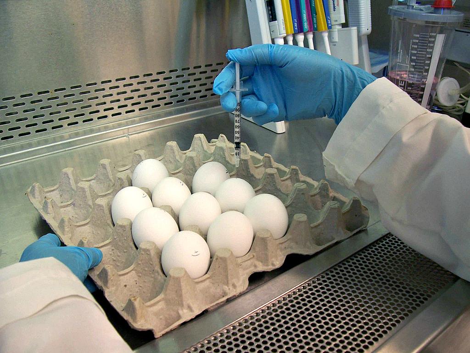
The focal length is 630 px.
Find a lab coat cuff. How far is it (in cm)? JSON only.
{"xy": [367, 130], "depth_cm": 57.4}
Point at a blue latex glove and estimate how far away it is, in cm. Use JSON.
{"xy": [289, 83], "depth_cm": 67.5}
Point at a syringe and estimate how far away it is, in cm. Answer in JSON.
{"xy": [237, 113], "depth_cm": 68.6}
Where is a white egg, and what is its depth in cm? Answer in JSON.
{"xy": [187, 254], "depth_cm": 54.8}
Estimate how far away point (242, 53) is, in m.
0.647
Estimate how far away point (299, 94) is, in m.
0.677
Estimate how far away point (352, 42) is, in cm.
85.8
